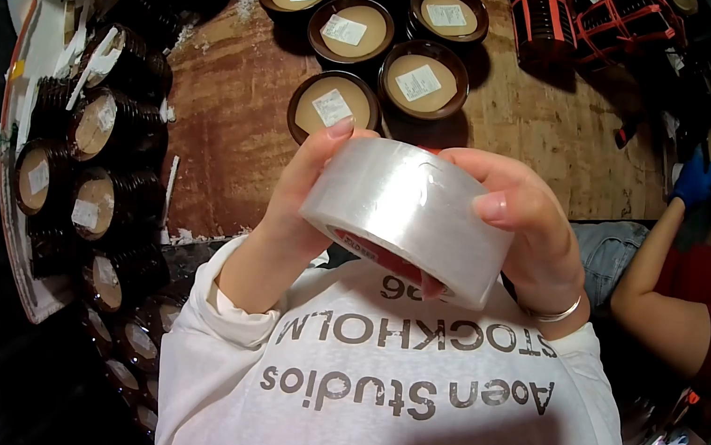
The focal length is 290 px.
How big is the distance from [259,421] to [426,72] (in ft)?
1.729

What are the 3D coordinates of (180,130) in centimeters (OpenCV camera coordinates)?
(-41.5, -22.7, 57.3)

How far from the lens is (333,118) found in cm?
46.5

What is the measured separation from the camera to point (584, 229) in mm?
499

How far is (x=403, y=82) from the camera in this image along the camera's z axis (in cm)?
45.1

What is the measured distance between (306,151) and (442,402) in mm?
172

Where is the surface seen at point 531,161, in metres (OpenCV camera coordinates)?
(0.392, -0.143, 0.548)

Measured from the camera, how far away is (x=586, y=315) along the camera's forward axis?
0.746 ft

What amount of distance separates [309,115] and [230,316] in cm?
35.6

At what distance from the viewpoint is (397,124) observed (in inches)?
21.86

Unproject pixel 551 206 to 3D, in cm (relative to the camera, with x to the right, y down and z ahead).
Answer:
(7.9, -0.8, 9.7)

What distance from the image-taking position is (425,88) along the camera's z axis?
454 millimetres

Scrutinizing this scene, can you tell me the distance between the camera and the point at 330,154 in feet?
0.500

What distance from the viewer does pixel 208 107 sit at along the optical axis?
1.850 feet

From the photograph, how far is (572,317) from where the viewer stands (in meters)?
0.225
